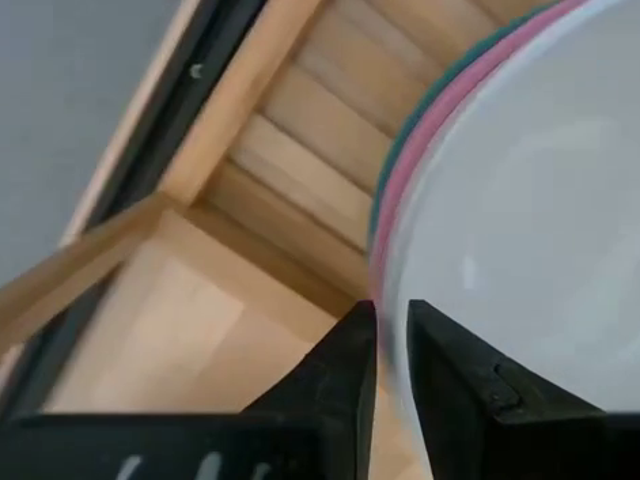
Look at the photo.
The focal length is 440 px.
Of the pair the surface at 49,346 and the surface at 436,222, the one farther out is the surface at 49,346.
Taking depth into account, the surface at 436,222 and the surface at 49,346 are 21.7 centimeters apart.
In camera coordinates, the surface at 334,139 has a depth of 19.9 centimeters.
The depth of the surface at 321,185 is 20.8 centimeters.
From where the picture was taken, the surface at 127,248 is about 17.5 centimeters away.
The actual distance between the surface at 334,139 and the surface at 241,302 is close to 8.9 centimeters.
The estimated depth of the surface at 267,106 from the camera is 19.6 centimeters.
As the crow flies, the surface at 267,106 to the surface at 321,185 is 4.2 centimeters.
